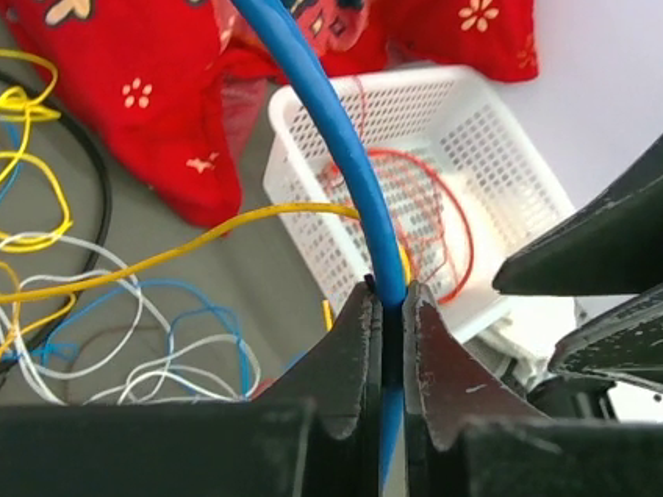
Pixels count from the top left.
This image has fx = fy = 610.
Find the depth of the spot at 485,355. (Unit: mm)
674 mm.

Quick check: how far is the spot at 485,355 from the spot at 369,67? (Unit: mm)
374 mm.

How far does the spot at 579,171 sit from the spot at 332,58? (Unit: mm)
339 mm.

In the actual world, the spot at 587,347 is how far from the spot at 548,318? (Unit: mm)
535 mm.

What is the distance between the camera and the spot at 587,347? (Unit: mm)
175 mm.

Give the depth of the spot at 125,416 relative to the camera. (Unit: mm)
36 mm.

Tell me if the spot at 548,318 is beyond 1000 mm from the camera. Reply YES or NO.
NO.

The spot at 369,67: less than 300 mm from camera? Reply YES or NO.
NO.

